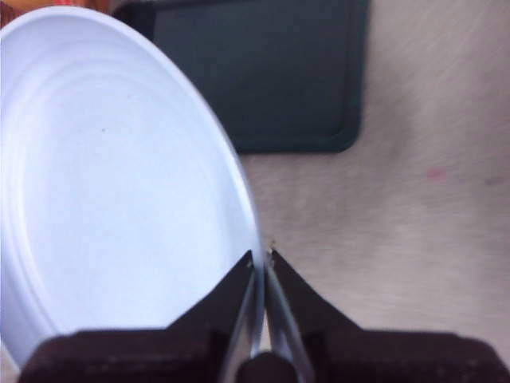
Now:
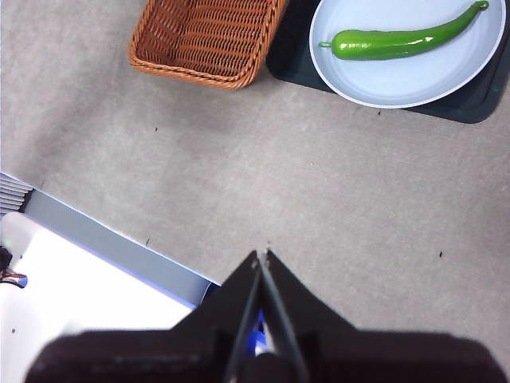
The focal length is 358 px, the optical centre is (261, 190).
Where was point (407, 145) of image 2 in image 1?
[276, 198]
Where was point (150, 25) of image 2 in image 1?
out of view
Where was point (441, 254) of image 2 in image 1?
hidden
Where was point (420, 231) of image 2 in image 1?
hidden
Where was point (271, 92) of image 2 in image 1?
hidden
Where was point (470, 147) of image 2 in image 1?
[349, 182]
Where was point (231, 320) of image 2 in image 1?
on the gripper
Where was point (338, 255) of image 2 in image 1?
hidden
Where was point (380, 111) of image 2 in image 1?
hidden
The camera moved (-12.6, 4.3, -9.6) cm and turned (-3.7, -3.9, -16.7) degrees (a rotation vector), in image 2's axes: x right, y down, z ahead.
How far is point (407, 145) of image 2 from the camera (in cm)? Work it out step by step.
In image 1: (276, 198)
Lens distortion: small
With the camera's turn undone = (276, 198) rotated by (3.7, 3.9, 16.7) degrees = (301, 183)
Disparity in x = 301 - 407 = -106 px
Pixels from centre = 301 - 261 = 40 px
Depth = (focal length · move right - pixels from centre · move ahead) / disparity = (358 · (-12.6) - 40 · (-9.6)) / (-106) = (-4510.8 - (-384)) / (-106) = -4126.8 / (-106) = 38.9 cm
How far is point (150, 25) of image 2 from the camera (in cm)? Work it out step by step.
In image 1: out of view, so can't triangulate
Depth by eye ≈ 48.3 cm
